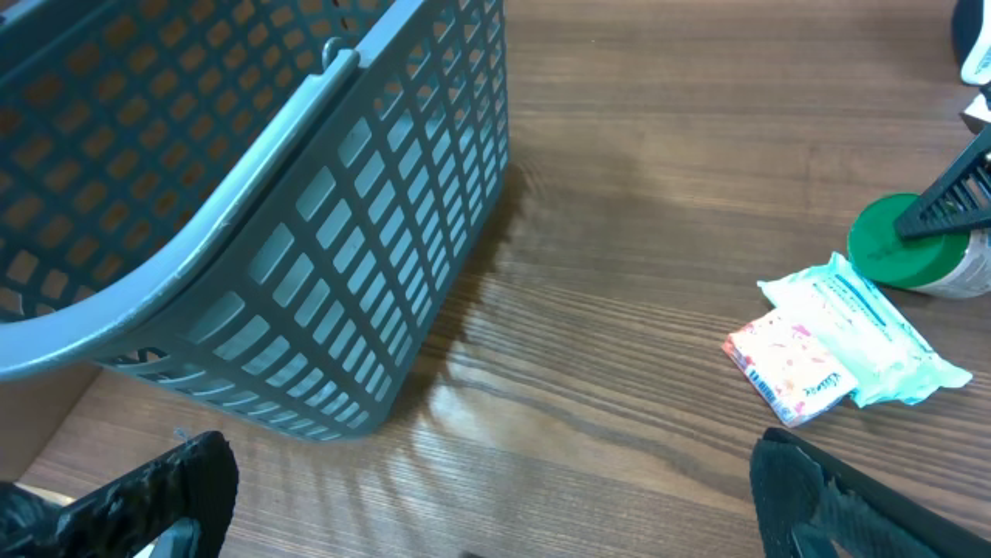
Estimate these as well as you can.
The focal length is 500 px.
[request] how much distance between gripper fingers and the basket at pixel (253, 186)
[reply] 137 millimeters
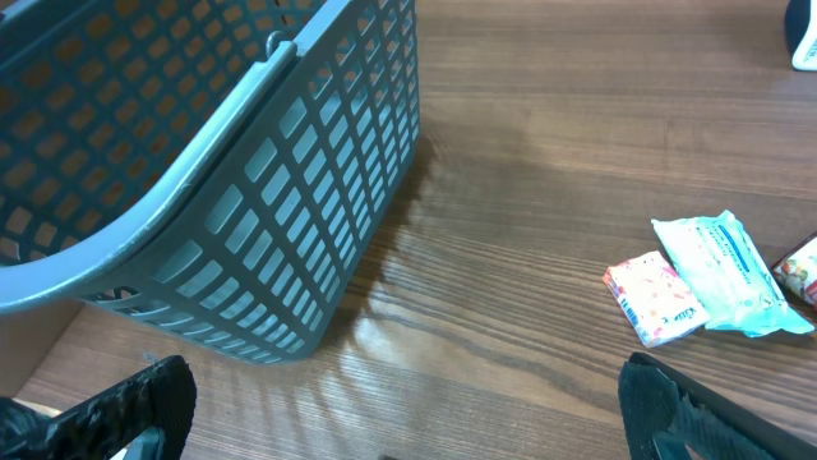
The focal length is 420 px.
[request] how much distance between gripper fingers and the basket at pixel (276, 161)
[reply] 187 millimeters
